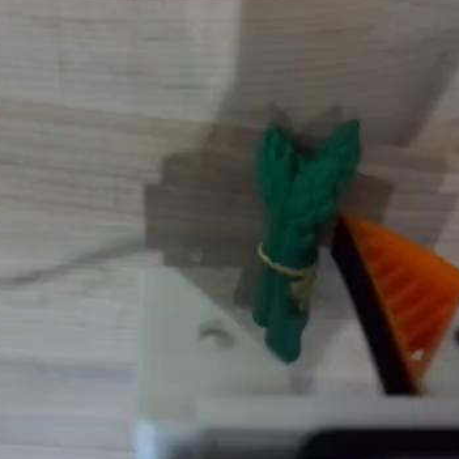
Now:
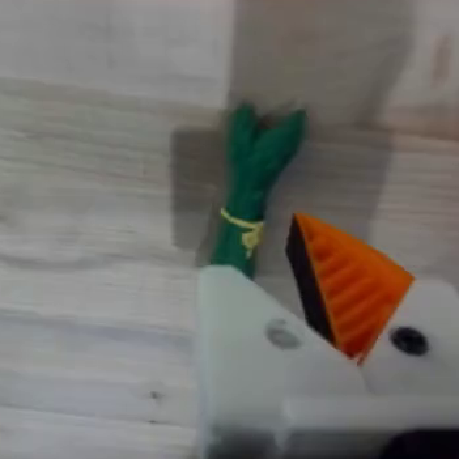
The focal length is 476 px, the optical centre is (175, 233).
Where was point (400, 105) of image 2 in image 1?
[454, 116]
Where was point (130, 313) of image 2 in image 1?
[106, 352]
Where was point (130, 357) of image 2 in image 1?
[108, 394]
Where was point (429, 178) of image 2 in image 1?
out of view
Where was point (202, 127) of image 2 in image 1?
[190, 147]
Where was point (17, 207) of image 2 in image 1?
out of view
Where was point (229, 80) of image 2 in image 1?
[228, 86]
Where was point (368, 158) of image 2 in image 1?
[406, 182]
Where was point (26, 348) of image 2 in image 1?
out of view
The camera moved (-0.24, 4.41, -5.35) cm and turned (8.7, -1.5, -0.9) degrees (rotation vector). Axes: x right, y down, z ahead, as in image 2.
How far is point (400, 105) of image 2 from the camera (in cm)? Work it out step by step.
In image 1: (454, 116)
Lens distortion: small
Corrected for the turn = (454, 116) rotated by (-8.7, 1.5, 0.9) degrees = (465, 194)
Parallax in y = 194 − 105 = 89 px
Pixels from centre = 194 − 233 = -39 px
Depth = (focal length × move down − pixels from centre × move ahead) ÷ parallax = (476 × 4.41 − (-39) × (-5.35)) ÷ 89 = (2099.16 − 208.65) ÷ 89 = 1890.51 ÷ 89 = 21.2 cm
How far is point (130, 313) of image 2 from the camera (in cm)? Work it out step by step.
In image 1: (106, 352)
Lens distortion: small
Corrected for the turn = (106, 352) rotated by (-8.7, 1.5, 0.9) degrees = (113, 431)
Parallax in y = 431 − 313 = 118 px
Pixels from centre = 431 − 233 = 198 px
Depth = (focal length × move down − pixels from centre × move ahead) ÷ parallax = (476 × 4.41 − 198 × (-5.35)) ÷ 118 = (2099.16 − (-1059.3)) ÷ 118 = 3158.46 ÷ 118 = 26.8 cm
